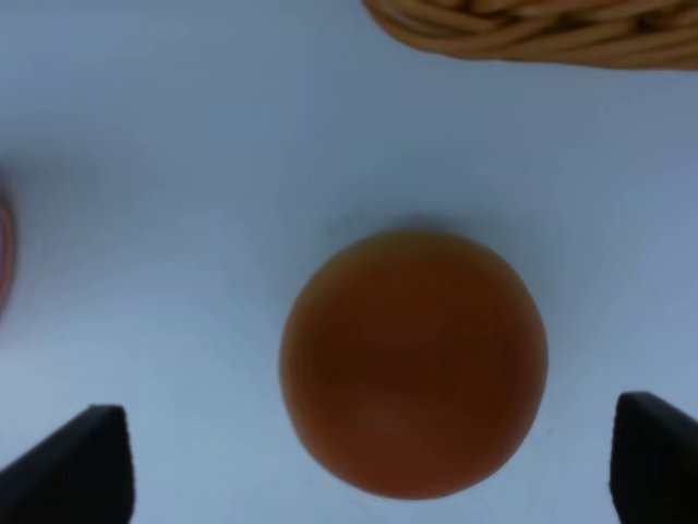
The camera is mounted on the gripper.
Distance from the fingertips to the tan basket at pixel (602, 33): 107mm.
